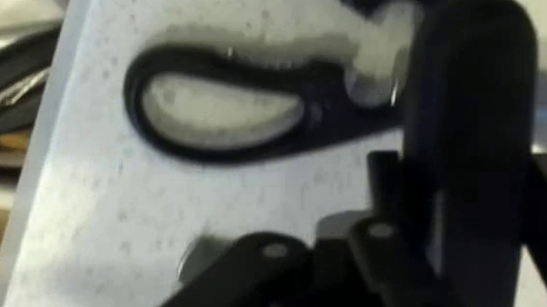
In camera coordinates, pixel [395, 102] has a depth of 24.9 centimetres.
Seen from the camera, pixel [402, 75] lies at a depth of 25.0 centimetres.
The distance separating pixel [100, 256] and pixel [211, 36] is roughly 8.3 centimetres.
Between pixel [110, 32] and pixel [348, 236], the distance is 11.9 centimetres.
The distance of pixel [395, 102] from pixel [402, 75] is about 1.0 centimetres.
